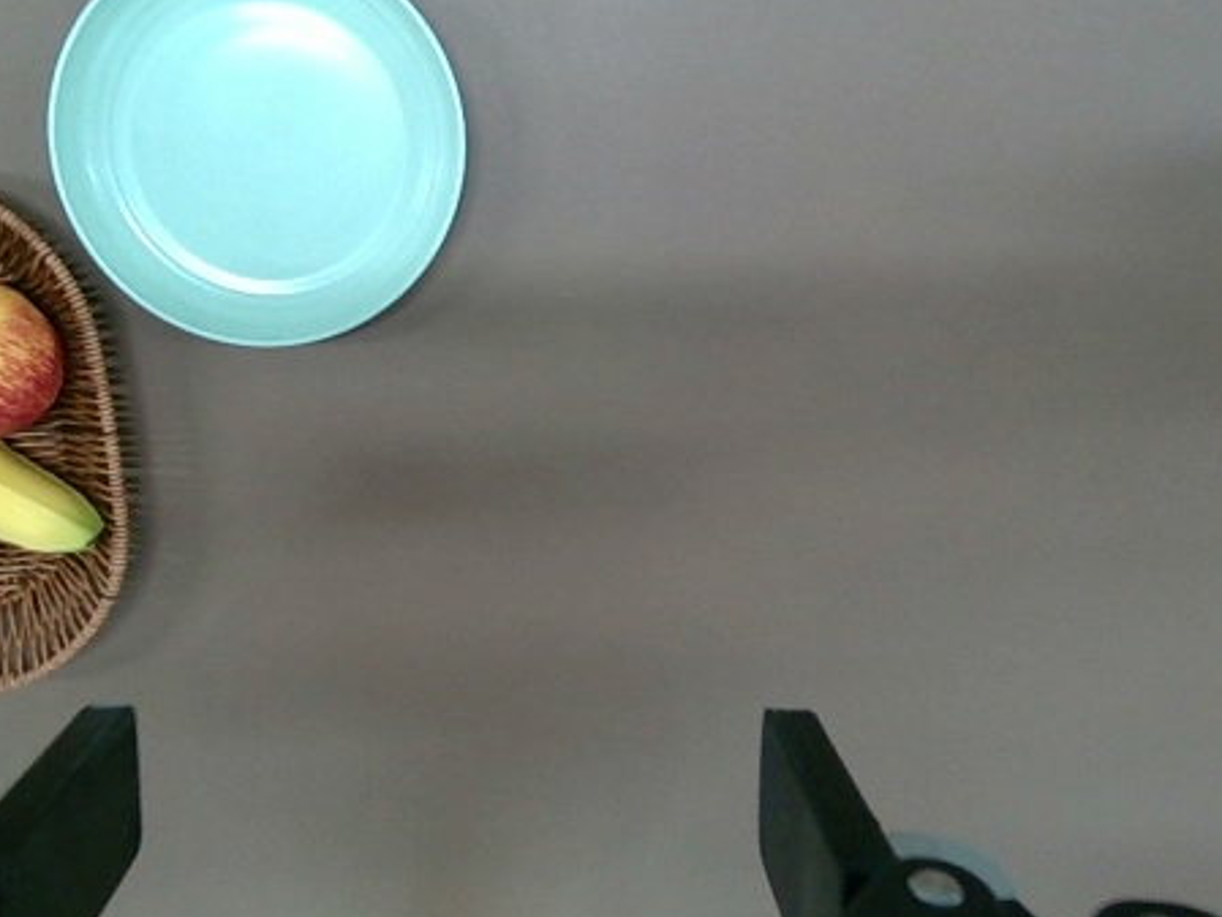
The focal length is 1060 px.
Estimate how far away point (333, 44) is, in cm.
51.0
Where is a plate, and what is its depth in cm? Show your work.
Location: (254, 118)
Edges: (50, 136), (464, 136)
Size in the image = 464 - 50 = 414 px
Actual size ≈ 19.7 cm
Distance from the camera = focal length × actual size / size in the image = 1060 × 19.7 / 414 = 50.4 cm
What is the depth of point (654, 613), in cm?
58.5
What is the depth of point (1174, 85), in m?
0.524
